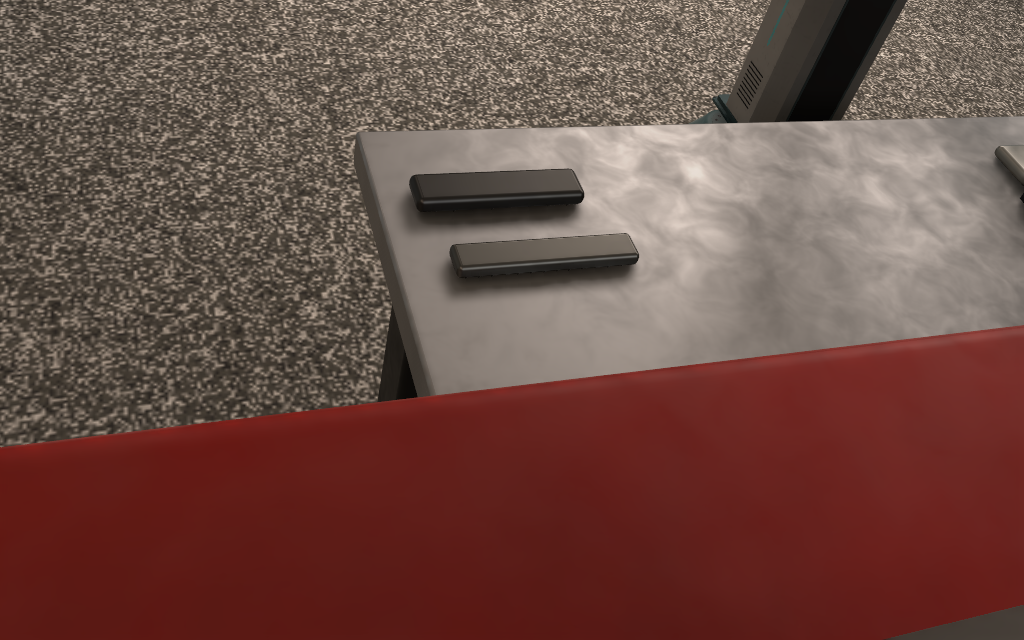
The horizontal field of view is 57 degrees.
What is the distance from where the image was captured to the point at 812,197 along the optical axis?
46.93 inches

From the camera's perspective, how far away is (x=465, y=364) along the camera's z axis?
902 millimetres

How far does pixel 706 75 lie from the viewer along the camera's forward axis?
2909 mm

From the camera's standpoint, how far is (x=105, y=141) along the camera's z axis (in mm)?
2194

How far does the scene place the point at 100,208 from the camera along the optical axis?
205.3 centimetres

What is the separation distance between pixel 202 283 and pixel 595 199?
1.15 meters

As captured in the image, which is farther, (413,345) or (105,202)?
(105,202)

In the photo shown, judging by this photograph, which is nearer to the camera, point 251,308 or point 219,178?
point 251,308

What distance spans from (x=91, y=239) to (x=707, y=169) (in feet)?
4.57

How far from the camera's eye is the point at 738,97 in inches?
88.56

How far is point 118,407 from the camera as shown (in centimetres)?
173.6

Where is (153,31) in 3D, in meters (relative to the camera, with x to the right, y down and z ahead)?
(-0.958, -0.771, 2.508)

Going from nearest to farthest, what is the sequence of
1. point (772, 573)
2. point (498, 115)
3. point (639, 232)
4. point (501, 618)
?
1. point (501, 618)
2. point (772, 573)
3. point (639, 232)
4. point (498, 115)

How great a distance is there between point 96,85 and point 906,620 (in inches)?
96.66

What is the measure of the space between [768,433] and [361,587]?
0.409ft

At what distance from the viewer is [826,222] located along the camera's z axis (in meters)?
1.16

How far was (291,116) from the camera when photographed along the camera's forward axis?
2387 mm

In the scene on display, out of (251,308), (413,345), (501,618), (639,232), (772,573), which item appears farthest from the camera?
(251,308)

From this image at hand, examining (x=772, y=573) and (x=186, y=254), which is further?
(x=186, y=254)

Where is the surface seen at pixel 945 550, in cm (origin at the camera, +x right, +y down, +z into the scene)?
(11.8, 6.3, 25.5)

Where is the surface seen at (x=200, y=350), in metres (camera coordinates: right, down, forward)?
(-0.616, 0.060, 1.856)

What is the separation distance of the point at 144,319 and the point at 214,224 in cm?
30.6

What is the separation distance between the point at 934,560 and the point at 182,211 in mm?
2052
